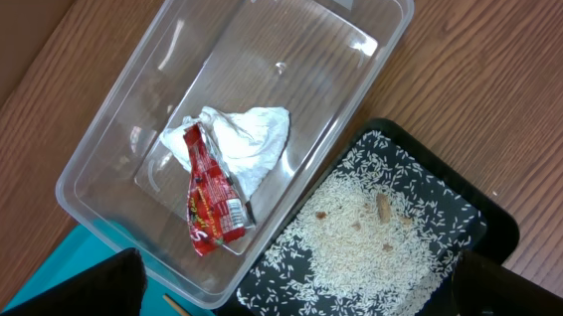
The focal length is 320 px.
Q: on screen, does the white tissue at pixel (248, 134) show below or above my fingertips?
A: Above.
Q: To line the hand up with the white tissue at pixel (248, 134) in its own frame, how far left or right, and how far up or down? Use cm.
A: left by 5.5; down by 5.9
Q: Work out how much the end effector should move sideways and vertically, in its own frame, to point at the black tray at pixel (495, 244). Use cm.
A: right by 19.8; down by 15.1
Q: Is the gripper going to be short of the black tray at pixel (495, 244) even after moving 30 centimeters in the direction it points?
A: Nope.
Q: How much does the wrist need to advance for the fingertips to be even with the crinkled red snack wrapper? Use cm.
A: 21.0
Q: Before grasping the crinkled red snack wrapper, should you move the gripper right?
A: Nope.
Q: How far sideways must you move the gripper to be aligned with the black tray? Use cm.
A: right by 19.8
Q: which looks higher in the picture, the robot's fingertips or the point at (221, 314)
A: The robot's fingertips.
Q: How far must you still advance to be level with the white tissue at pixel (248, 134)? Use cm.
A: 25.0
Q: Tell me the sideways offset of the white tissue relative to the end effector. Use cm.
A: left by 5.5
